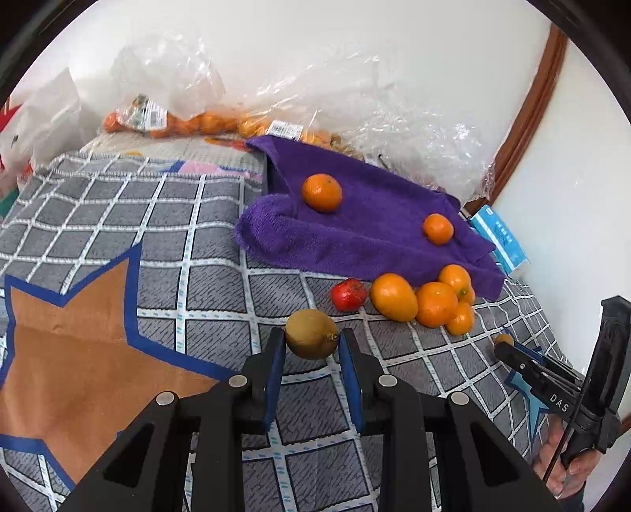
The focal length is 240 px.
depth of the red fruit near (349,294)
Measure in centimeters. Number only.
16.1
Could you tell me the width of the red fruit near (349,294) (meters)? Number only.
0.025
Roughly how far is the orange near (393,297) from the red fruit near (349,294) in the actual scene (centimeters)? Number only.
3.4
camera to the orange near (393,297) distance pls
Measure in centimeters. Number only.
16.7
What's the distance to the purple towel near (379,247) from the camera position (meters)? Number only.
0.180
